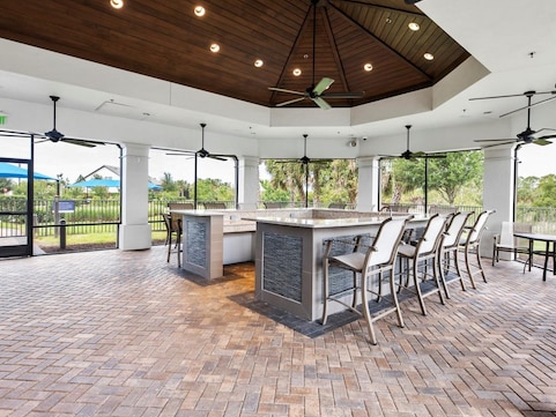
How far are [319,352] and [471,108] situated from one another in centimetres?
591

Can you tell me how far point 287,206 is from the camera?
29.4ft

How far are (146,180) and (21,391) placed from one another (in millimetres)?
6207

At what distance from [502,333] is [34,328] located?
4.57 m

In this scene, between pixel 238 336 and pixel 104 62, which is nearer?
pixel 238 336

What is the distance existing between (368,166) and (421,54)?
4250mm

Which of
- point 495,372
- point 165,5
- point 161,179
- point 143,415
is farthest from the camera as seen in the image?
point 161,179

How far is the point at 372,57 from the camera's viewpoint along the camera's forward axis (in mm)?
6441

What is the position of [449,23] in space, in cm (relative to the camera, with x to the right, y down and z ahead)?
(180, -196, 330)

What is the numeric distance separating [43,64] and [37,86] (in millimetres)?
571

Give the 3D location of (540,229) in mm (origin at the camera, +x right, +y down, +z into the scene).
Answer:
(5901, 457, 7190)

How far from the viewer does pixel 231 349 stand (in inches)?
109

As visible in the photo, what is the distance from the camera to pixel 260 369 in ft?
8.06

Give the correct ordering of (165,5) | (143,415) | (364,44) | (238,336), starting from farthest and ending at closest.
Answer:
(364,44) > (165,5) > (238,336) > (143,415)

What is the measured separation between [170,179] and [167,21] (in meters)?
4.61

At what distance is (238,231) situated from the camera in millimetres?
5659

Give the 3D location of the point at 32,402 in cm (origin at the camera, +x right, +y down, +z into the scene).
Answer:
(-154, 122, 204)

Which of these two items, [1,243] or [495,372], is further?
[1,243]

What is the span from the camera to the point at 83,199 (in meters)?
7.55

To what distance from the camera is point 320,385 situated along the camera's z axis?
2262 mm

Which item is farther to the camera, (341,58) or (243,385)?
(341,58)

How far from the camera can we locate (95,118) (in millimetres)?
7013

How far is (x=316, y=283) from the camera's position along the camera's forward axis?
10.8ft
